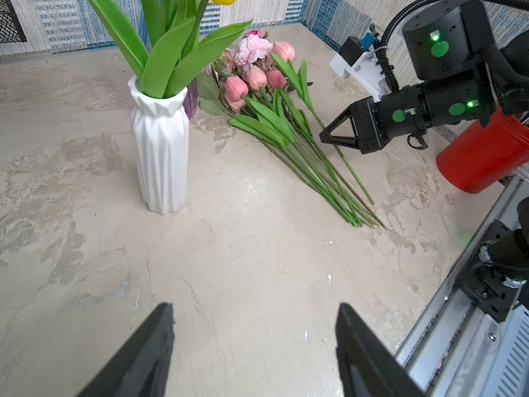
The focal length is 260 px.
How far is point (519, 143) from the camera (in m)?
0.453
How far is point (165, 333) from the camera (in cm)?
8.3
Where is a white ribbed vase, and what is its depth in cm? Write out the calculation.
Pixel: (161, 153)
Edge pixels: (135, 146), (188, 143)
Apparent size = √((188 − 135)² + (146 − 143)²) = 53 px
Actual size ≈ 5.4 cm
Depth = focal length × actual size / apparent size = 260 × 5.4 / 53 = 26.5 cm
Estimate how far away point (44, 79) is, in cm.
46.6
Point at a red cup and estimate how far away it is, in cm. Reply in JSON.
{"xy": [489, 153], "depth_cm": 48.8}
